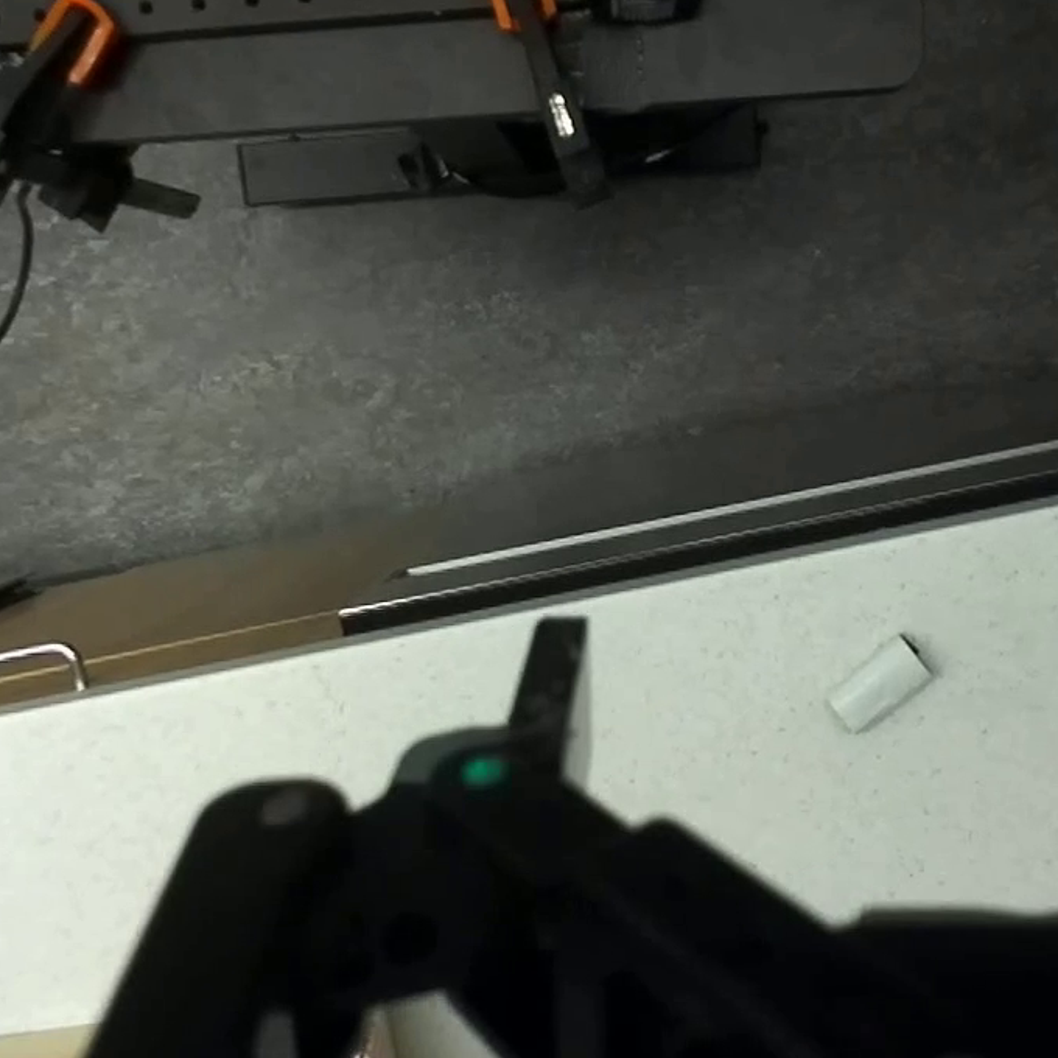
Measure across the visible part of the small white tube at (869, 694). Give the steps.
Actual size ≈ 5.3 cm
Edges: (840, 720), (917, 654)
Size in pixels = sqrt((917 - 840)^2 + (720 - 654)^2) = 101 px
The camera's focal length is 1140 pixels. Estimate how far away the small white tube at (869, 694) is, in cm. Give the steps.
Depth = focal length * actual size / size in pixels = 1140 * 5.3 / 101 = 59.8 cm
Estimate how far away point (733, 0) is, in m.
0.570
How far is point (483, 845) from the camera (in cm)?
10.5
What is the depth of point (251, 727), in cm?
61.9
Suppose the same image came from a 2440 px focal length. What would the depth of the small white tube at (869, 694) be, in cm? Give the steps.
Depth = focal length * actual size / size in pixels = 2440 * 5.3 / 101 = 128.0 cm
